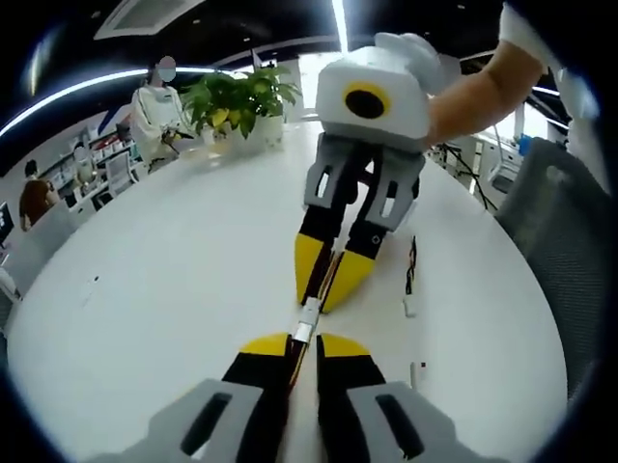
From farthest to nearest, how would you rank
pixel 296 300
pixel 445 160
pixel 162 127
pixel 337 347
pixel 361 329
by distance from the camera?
pixel 445 160 → pixel 162 127 → pixel 296 300 → pixel 361 329 → pixel 337 347

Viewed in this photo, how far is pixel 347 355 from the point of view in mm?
81

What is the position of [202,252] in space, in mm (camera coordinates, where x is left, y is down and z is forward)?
(121, 15, 212)

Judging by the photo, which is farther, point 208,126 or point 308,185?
point 208,126

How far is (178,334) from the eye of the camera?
128mm

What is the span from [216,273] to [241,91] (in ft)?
1.751

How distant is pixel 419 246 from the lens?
7.44 inches

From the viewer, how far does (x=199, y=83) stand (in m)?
0.430

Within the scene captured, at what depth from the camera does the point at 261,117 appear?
0.523 meters

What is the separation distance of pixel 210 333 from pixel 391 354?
5.14 inches

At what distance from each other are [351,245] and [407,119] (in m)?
0.088

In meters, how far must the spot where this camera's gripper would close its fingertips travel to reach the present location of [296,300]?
0.030

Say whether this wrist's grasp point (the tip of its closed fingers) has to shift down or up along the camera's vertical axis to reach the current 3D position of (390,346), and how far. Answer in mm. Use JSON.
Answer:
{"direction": "down", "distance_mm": 20}

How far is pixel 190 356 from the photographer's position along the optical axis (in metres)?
0.114

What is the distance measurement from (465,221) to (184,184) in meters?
0.600

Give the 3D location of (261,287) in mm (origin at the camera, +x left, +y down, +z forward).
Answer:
(39, 41, 166)

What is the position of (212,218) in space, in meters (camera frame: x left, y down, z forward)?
(0.139, -0.031, 0.276)

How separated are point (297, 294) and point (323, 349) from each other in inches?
2.17

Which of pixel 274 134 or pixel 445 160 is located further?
pixel 445 160

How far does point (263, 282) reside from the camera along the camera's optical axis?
171 millimetres

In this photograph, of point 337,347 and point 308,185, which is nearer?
point 337,347

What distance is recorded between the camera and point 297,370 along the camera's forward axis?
0.346ft

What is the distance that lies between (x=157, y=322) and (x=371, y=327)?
0.589 ft

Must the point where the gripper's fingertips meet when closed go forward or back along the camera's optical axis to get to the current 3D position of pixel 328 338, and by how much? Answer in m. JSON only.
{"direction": "back", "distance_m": 0.020}

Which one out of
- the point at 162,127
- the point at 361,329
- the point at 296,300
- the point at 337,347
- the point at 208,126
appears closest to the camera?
the point at 337,347

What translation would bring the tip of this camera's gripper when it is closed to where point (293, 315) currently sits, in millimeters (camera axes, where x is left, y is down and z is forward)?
(8, 6, 18)

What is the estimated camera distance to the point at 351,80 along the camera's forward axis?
8.7cm
